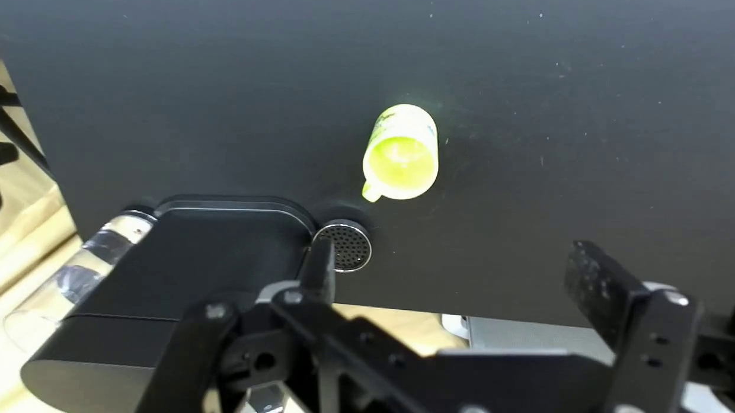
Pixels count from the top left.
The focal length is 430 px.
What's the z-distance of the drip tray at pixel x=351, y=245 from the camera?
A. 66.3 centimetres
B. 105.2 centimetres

A. 66.3 centimetres

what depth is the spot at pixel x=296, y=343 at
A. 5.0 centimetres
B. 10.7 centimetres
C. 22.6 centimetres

B. 10.7 centimetres

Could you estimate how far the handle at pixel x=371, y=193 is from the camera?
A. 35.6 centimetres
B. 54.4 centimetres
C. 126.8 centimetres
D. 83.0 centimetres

B. 54.4 centimetres

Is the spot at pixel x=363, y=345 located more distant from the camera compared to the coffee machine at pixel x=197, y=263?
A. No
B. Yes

A. No

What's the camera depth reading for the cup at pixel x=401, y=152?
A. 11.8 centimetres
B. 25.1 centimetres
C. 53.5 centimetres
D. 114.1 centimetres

C. 53.5 centimetres

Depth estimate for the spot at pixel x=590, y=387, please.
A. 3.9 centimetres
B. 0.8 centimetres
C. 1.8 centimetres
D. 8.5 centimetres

D. 8.5 centimetres

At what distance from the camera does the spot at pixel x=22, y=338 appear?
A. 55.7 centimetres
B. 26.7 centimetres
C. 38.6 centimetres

A. 55.7 centimetres

